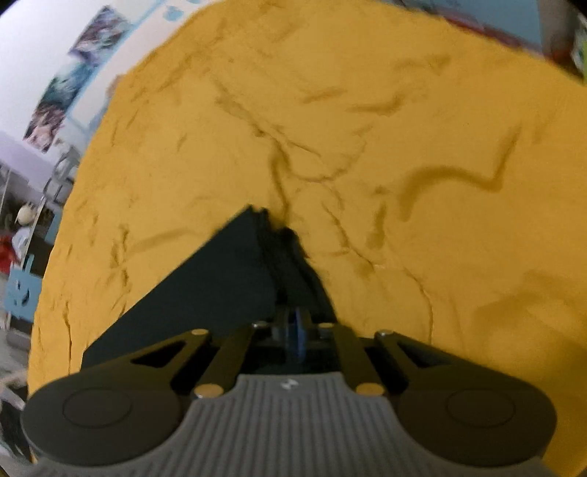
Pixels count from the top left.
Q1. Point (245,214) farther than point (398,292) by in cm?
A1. 8.1 cm.

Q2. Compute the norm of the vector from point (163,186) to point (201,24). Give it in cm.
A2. 99.2 cm.

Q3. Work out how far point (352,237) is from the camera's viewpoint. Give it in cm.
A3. 19.2 cm.

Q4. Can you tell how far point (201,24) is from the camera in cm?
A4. 85.8 cm.

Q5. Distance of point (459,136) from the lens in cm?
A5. 16.3 cm.

